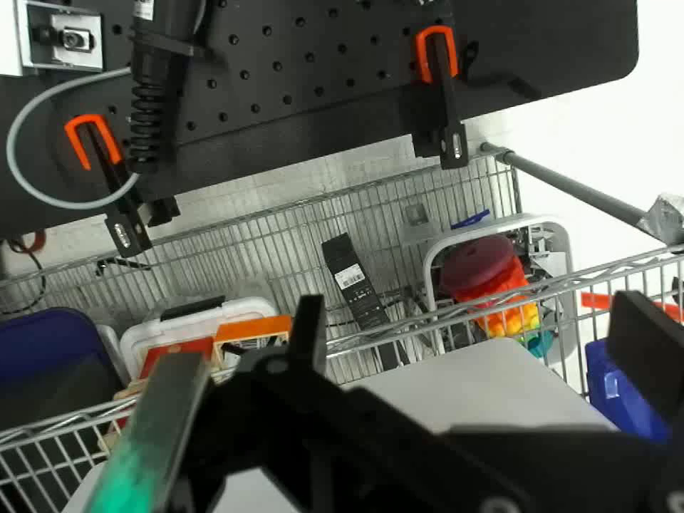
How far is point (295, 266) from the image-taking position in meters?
1.301

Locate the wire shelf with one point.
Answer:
[383,330]

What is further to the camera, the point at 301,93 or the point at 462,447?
the point at 301,93

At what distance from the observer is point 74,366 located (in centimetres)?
100.9

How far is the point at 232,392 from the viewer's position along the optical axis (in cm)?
11.6

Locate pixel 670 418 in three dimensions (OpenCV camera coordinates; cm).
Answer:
(8.2, 4.1, 12.6)

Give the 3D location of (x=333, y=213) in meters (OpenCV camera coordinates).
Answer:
(-0.020, -0.103, 1.250)

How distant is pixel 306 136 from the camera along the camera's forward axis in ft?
1.539

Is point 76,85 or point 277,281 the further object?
point 277,281

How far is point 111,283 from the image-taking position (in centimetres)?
130.7

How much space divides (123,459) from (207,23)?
41.4 cm

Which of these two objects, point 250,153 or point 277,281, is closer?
point 250,153

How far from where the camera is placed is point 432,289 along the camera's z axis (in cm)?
111.5

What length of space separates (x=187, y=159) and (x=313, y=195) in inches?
30.72

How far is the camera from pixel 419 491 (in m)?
0.074

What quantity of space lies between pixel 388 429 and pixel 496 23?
1.462 feet

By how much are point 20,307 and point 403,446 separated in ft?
4.874

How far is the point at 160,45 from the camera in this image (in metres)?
0.409
